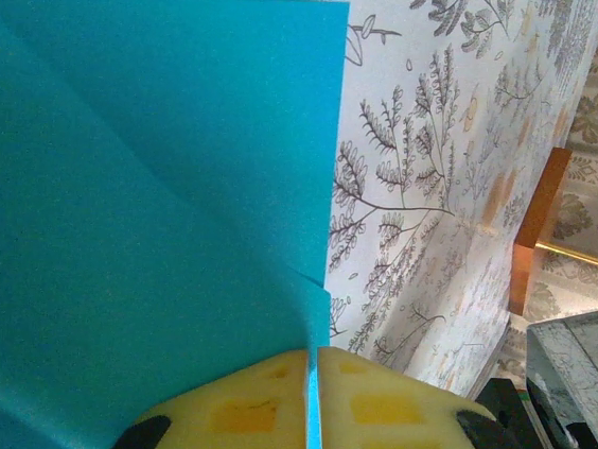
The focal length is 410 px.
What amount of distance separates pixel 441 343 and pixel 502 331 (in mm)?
378

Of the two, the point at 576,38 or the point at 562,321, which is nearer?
the point at 562,321

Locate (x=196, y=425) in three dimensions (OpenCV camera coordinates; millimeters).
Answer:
(-15, 30, 62)

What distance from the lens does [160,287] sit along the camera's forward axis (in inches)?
2.42

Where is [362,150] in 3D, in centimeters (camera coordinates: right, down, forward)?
(1.6, -1.9, 10.3)

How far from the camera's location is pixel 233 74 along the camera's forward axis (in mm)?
60

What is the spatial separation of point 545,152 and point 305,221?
0.39 meters

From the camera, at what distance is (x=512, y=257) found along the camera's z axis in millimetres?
415

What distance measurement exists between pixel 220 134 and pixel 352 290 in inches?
3.00

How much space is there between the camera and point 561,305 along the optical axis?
60.7 cm

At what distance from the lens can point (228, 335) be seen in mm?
75

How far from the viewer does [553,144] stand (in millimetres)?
422

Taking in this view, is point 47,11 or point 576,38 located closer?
point 47,11

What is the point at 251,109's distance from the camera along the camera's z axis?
64 mm

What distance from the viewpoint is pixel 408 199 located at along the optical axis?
13.9cm

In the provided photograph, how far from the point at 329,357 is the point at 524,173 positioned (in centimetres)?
29.7

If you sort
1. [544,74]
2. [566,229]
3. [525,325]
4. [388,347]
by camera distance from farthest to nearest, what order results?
[525,325] → [566,229] → [544,74] → [388,347]

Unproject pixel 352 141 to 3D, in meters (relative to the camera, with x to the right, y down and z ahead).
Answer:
(0.013, -0.020, 0.098)

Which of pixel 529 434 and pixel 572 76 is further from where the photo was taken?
pixel 572 76

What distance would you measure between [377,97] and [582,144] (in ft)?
1.95

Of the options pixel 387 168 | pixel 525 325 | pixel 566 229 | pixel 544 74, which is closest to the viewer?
pixel 387 168

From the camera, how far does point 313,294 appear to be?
0.302ft
